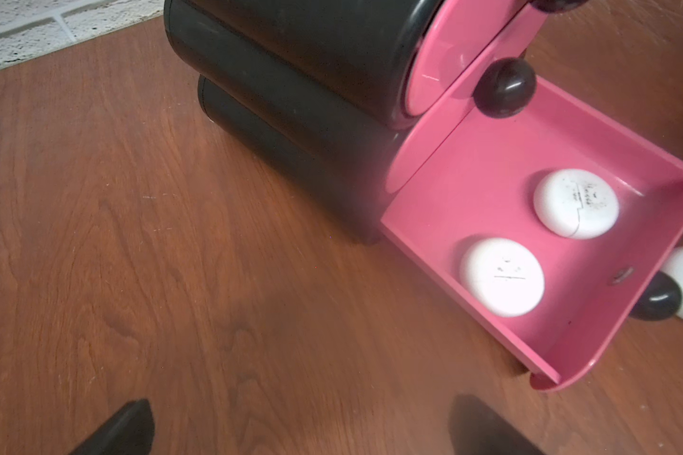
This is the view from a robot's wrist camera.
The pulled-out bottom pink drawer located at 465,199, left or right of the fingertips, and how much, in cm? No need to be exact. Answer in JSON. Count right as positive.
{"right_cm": 13}
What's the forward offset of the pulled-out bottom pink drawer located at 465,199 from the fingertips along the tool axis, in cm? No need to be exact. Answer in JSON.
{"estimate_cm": 17}
